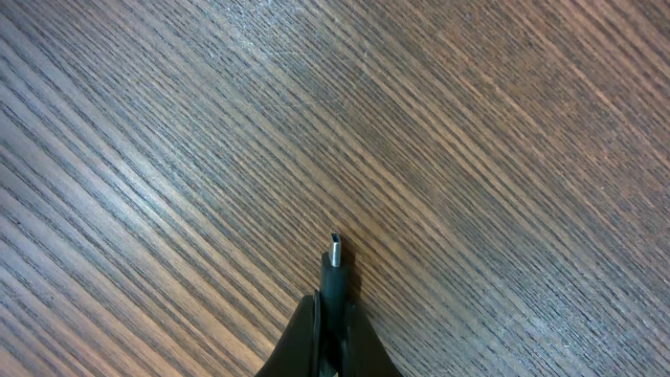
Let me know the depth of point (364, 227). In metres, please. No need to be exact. 0.09 m
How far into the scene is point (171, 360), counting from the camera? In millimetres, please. 111 mm
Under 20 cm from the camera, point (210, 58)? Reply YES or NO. YES
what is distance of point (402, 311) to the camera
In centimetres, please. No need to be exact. 10 cm
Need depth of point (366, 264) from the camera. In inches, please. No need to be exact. 4 in
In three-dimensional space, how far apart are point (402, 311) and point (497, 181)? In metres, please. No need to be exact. 0.04 m
